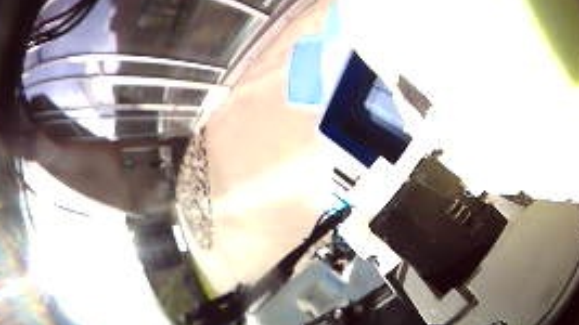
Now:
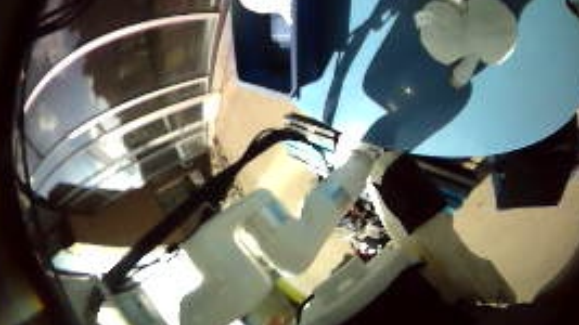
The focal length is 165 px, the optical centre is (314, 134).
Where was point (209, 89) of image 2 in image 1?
[221, 82]
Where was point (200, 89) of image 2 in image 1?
[212, 78]
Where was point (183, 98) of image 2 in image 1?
[188, 77]
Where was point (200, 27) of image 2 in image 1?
[241, 18]
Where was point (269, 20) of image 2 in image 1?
[370, 86]
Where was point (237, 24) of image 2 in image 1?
[344, 77]
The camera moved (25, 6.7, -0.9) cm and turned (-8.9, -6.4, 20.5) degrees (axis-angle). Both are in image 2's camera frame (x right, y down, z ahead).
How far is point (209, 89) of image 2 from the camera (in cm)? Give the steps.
Match in image 1: (221, 82)
Lens distortion: too large to triangulate
Estimated depth ≈ 240.4 cm
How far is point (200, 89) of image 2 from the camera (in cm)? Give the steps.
Match in image 1: (212, 78)
Lens distortion: too large to triangulate
Estimated depth ≈ 235.9 cm
